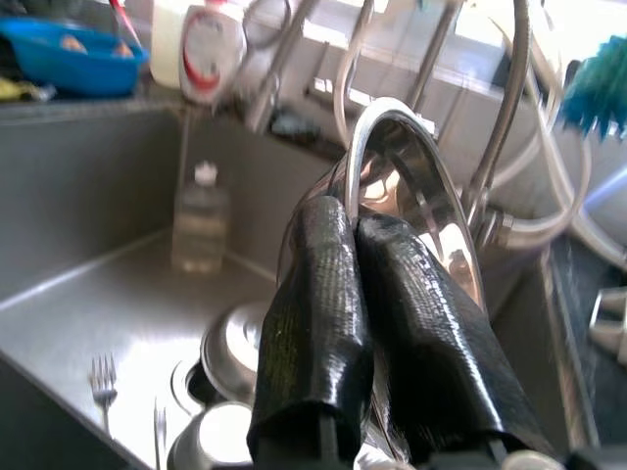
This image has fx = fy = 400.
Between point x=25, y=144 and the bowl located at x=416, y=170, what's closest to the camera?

the bowl located at x=416, y=170

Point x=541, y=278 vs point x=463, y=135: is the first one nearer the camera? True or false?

true

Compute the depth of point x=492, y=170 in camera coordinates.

0.343 metres

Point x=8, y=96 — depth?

0.412 metres

